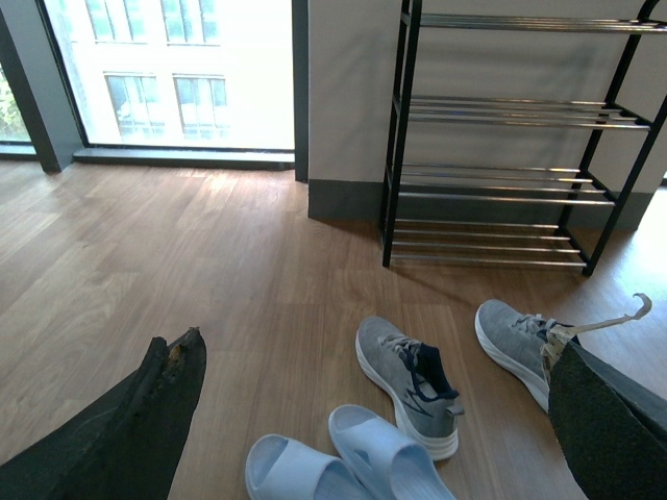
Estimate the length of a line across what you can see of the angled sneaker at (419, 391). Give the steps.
Physical span ≈ 24.8 cm
Endpoints: (374, 317), (455, 450)
Apparent span = √((455 − 374)² + (450 − 317)²) = 156 px
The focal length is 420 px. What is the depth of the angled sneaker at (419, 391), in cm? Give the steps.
Depth = focal length × physical span ÷ apparent span = 420 × 24.8 ÷ 156 = 66.8 cm
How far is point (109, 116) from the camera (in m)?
1.676
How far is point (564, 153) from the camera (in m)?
1.057
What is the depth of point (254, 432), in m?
0.626
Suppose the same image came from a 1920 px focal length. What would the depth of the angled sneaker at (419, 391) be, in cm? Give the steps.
Depth = focal length × physical span ÷ apparent span = 1920 × 24.8 ÷ 156 = 305.2 cm
